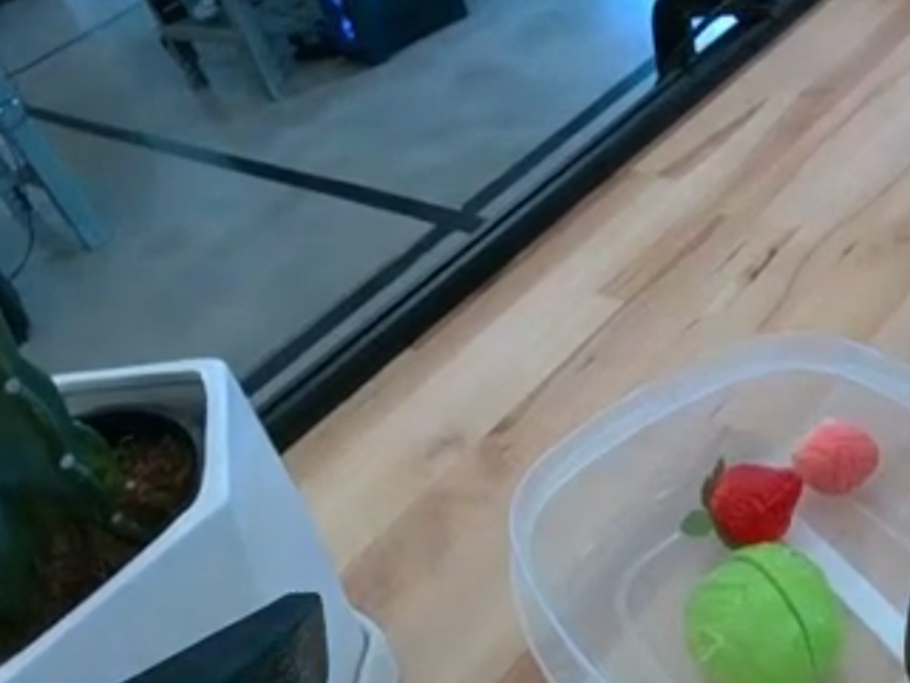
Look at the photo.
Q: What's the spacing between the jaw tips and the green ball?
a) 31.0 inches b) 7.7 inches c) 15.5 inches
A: b)
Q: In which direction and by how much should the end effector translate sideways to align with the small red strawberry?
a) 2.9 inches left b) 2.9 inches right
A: b)
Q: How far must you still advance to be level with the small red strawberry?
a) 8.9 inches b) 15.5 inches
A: a)
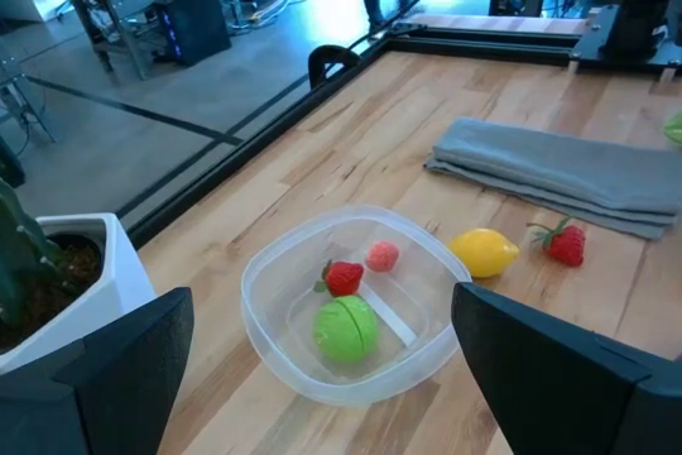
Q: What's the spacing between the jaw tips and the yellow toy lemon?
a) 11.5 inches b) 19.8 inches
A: a)
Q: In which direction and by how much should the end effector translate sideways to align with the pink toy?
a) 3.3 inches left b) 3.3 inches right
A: b)
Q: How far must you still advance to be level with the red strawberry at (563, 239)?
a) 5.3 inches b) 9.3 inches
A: b)
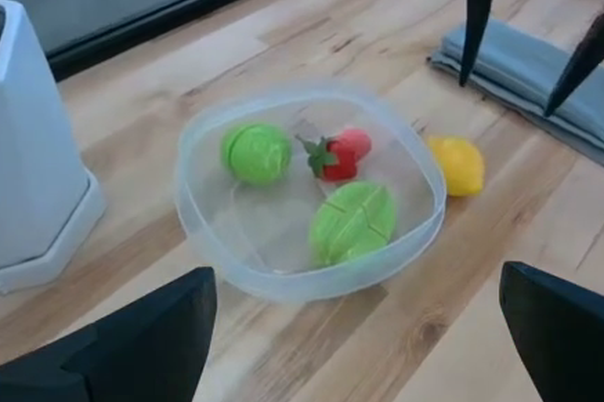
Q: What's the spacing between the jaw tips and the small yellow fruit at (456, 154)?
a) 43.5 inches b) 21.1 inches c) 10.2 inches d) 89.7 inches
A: c)
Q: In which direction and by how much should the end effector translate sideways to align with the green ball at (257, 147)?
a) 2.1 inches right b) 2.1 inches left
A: b)
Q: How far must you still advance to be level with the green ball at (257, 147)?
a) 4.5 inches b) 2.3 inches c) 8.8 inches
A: c)
